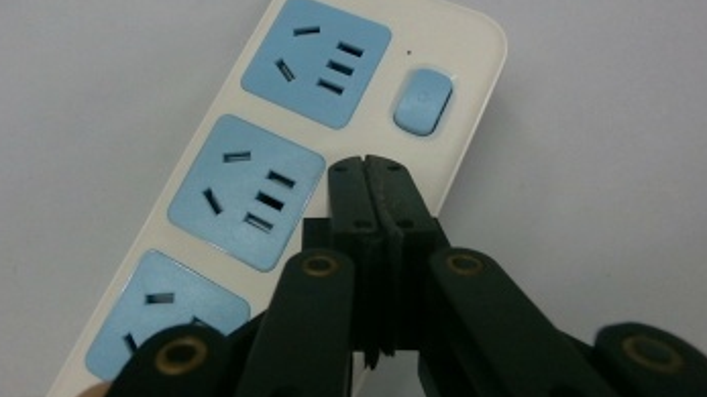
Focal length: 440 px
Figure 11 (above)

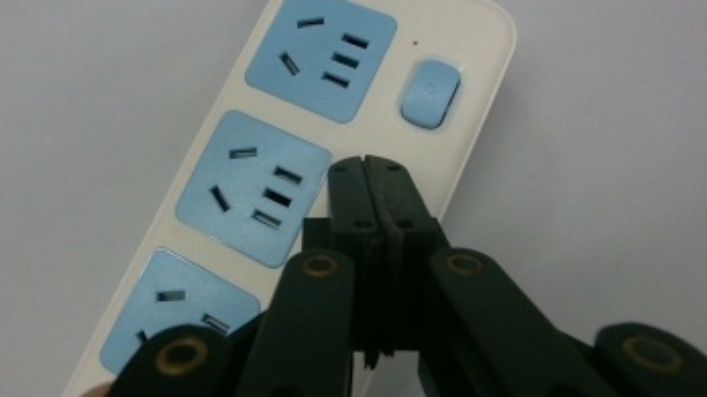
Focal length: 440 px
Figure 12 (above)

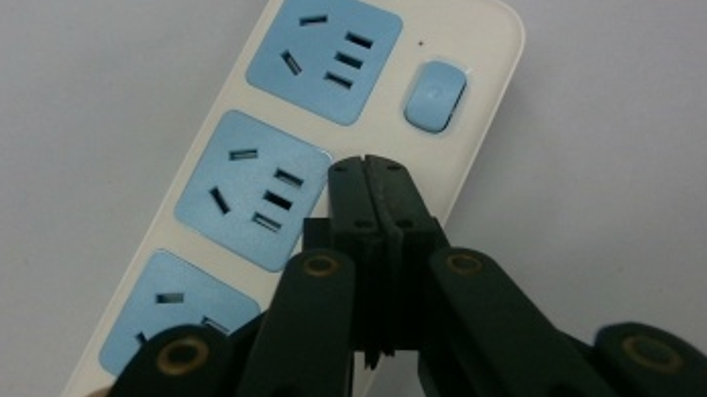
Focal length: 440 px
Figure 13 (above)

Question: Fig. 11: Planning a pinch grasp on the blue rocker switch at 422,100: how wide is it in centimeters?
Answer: 1.2

